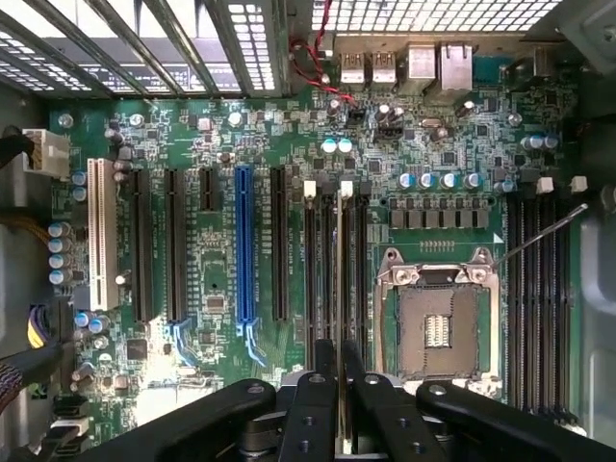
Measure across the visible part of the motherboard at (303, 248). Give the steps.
Real span ≈ 31.3 cm
Edges: (54, 266), (574, 230)
Span in the image = √((574 − 54)² + (266 − 230)²) = 521 px
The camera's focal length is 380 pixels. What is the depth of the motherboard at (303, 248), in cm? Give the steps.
Depth = focal length × real span / span in the image = 380 × 31.3 / 521 = 22.8 cm
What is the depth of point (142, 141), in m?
0.226
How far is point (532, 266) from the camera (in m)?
0.229
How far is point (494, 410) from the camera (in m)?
0.090
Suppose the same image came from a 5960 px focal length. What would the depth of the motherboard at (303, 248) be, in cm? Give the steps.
Depth = focal length × real span / span in the image = 5960 × 31.3 / 521 = 358.1 cm
